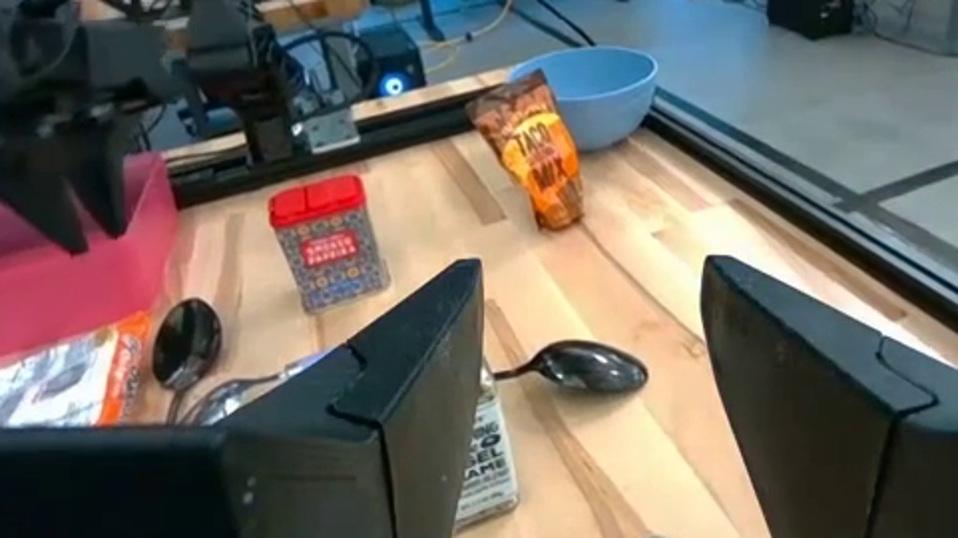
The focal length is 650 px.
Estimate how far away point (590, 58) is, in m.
0.706
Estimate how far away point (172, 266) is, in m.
0.558
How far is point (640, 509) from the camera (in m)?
0.307
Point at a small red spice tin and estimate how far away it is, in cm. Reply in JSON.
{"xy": [319, 218], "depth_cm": 44.4}
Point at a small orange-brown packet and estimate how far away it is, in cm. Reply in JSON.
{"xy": [514, 114], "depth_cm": 50.9}
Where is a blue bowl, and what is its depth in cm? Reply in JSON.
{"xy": [598, 76], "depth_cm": 70.3}
